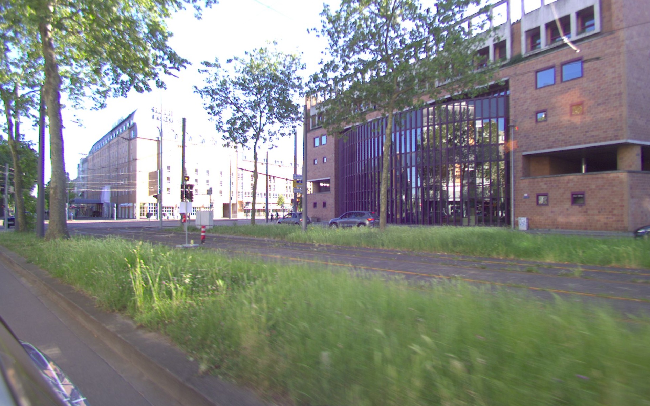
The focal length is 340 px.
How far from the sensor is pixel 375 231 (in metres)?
16.6

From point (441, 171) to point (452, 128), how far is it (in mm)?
4024

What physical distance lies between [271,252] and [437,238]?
5869mm

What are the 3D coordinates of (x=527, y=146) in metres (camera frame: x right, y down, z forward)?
(17.27, -4.48, 28.07)

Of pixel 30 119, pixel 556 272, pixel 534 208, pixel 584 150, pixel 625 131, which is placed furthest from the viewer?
pixel 584 150

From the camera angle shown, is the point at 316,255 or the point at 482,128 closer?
the point at 316,255

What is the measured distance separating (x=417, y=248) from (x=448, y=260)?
2434 millimetres

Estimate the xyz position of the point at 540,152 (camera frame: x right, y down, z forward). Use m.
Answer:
(18.43, -3.98, 28.25)

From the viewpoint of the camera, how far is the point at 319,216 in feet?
170

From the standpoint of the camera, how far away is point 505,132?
29834 millimetres

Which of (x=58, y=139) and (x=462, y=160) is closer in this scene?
(x=58, y=139)

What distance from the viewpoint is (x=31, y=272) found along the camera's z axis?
696 cm

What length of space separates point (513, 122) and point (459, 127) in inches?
172

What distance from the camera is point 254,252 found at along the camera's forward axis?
1188 centimetres

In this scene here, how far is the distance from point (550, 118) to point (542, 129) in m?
0.98

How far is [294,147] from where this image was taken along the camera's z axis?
1680 inches

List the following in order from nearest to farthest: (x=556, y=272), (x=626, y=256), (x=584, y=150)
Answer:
(x=556, y=272) < (x=626, y=256) < (x=584, y=150)

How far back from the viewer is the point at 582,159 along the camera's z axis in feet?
106

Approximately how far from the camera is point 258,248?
13360mm

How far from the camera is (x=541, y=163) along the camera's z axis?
95.7 ft

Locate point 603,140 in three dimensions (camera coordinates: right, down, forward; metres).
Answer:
(20.24, -4.25, 24.12)

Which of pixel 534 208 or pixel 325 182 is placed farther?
pixel 325 182

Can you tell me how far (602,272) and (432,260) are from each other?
12.2 feet
